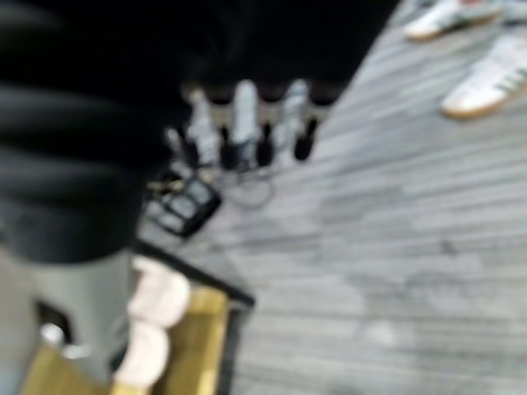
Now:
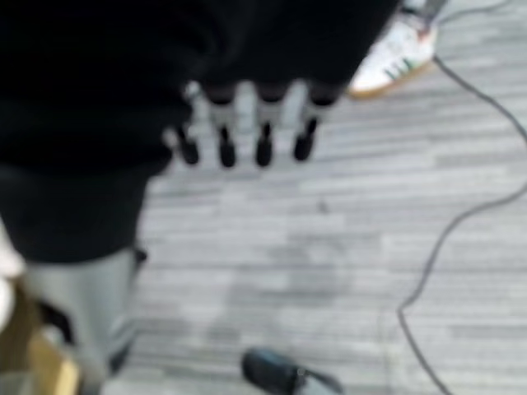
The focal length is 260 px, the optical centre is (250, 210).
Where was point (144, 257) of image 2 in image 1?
[252, 302]
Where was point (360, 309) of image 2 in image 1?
[519, 373]
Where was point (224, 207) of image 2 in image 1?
[327, 252]
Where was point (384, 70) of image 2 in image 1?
[496, 85]
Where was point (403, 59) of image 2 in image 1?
[519, 70]
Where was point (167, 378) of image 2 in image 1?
out of view
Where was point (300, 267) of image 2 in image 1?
[429, 321]
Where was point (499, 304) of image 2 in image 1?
out of view
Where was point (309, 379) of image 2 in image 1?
out of view
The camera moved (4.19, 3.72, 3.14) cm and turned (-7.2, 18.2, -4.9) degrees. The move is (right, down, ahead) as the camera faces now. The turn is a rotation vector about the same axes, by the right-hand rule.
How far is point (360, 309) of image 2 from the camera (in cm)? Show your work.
Match in image 1: (519, 373)
Lens distortion: too large to triangulate
Estimated depth ≈ 52.3 cm
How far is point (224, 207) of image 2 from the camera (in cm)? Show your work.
Match in image 1: (327, 252)
Lens distortion: small
With the camera's turn undone = (327, 252) rotated by (7.2, -18.2, 4.9) degrees = (240, 220)
Shift in x = 240 - 224 = 16 px
Pixels from centre = 240 - 250 = -10 px
Depth = (focal length · move right - pixels from centre · move ahead) / shift = (260 · 4.19 - (-10) · 3.14) / 16 = (1089.4 - (-31.4)) / 16 = 1120.8 / 16 = 70.0 cm
